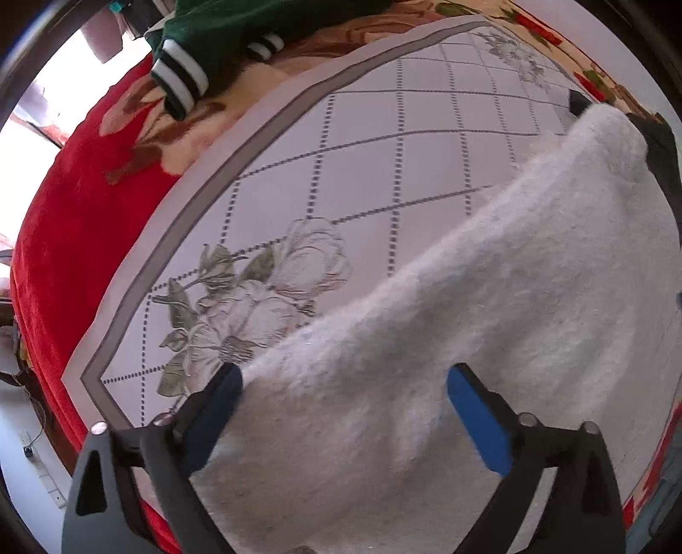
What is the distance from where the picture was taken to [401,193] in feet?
0.53

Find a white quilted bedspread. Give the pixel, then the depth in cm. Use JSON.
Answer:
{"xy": [384, 171], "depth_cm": 16.4}

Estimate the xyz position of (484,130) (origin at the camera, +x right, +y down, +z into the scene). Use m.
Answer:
(0.121, -0.134, 0.167)

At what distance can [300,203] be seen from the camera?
6.41 inches

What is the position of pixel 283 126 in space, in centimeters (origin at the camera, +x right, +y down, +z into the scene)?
(-4.3, -12.6, 17.3)

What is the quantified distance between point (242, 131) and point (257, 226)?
0.09 metres

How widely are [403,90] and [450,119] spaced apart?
0.161 ft

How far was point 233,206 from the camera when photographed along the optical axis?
0.538 feet

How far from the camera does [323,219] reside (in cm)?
16.0

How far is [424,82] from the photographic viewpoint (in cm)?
17.8

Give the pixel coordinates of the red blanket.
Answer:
(73, 205)

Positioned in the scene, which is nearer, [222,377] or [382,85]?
[222,377]

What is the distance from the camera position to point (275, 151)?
169 millimetres

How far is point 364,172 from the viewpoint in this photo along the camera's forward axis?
0.538 ft

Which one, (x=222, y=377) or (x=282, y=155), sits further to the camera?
(x=282, y=155)

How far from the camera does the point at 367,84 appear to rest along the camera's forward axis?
17.8 cm

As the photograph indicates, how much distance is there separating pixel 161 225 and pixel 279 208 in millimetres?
97

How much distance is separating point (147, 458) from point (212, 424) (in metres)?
0.03

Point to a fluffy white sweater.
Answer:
(490, 324)

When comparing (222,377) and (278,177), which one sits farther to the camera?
(278,177)
